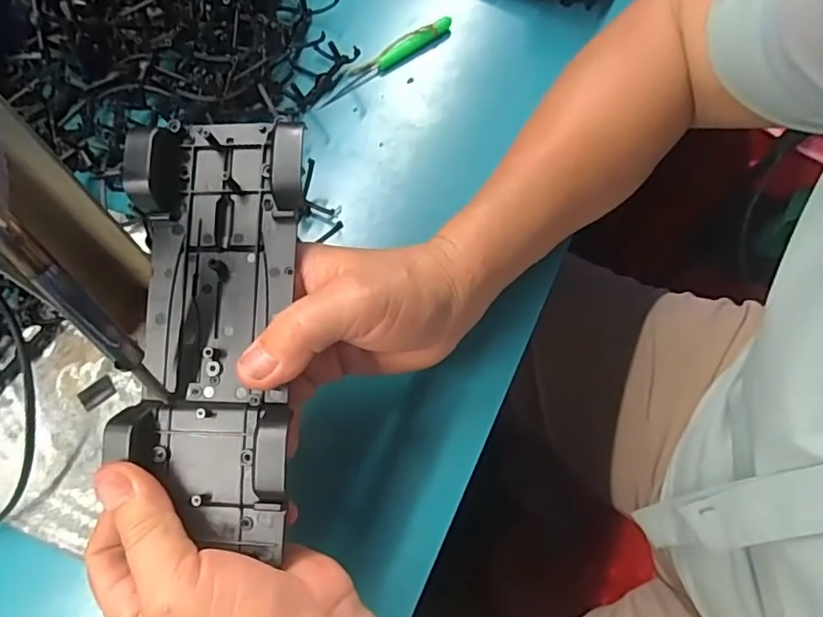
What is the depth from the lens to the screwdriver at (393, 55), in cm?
41.4
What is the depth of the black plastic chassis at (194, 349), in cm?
24.7
